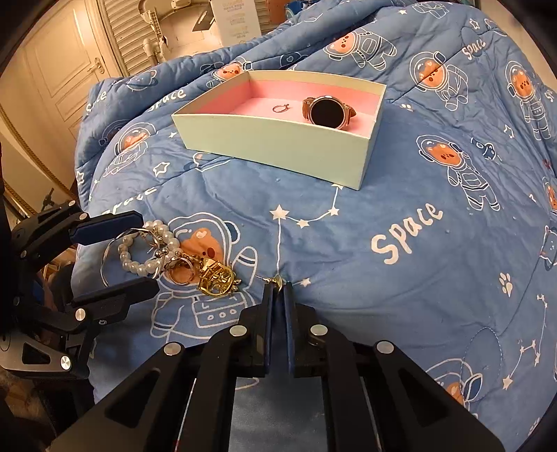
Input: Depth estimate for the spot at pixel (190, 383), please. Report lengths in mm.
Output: around 61 millimeters
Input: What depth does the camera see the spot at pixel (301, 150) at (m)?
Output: around 0.15 meters
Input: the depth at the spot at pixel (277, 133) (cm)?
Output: around 15 centimeters
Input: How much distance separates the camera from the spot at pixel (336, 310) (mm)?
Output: around 111 millimeters
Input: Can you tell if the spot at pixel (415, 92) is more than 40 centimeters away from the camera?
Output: no
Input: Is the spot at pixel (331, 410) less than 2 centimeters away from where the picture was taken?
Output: no
